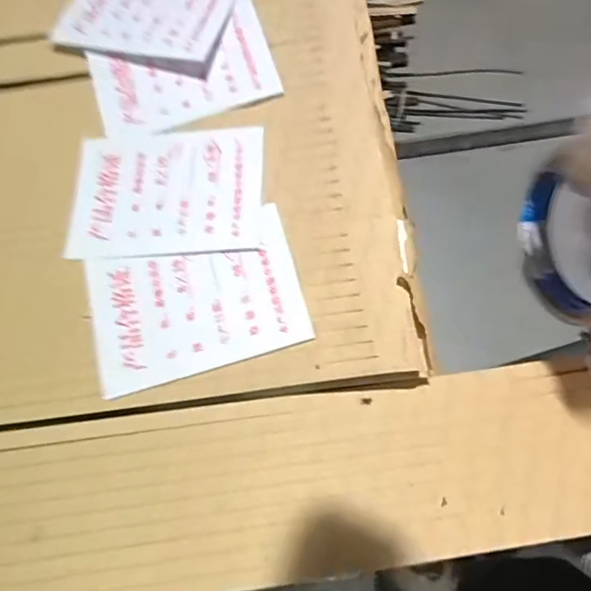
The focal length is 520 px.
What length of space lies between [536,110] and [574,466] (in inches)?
56.44

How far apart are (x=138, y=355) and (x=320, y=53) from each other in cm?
20.3

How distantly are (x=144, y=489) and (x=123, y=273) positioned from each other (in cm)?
10.8

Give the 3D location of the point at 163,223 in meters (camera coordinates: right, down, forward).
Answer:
(-0.070, -0.038, 0.275)

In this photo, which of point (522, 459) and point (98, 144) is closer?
point (522, 459)

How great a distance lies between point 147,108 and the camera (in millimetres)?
303

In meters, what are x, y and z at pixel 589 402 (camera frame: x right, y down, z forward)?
(0.143, 0.052, 0.250)

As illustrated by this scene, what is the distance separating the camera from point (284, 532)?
0.754 feet

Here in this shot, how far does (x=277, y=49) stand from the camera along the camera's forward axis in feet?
1.014

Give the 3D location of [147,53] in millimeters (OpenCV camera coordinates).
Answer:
(-87, -142, 305)

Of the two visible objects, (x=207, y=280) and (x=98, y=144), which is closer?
(x=207, y=280)

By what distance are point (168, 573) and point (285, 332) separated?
0.118 metres

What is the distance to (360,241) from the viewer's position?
0.260 metres

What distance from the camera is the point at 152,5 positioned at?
12.75 inches

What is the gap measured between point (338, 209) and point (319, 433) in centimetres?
11.5

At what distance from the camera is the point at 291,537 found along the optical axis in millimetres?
229

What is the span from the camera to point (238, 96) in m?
0.300

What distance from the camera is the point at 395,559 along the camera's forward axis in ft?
0.740

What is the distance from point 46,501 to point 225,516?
8.3cm

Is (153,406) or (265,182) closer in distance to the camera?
(153,406)

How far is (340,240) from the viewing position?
262 mm
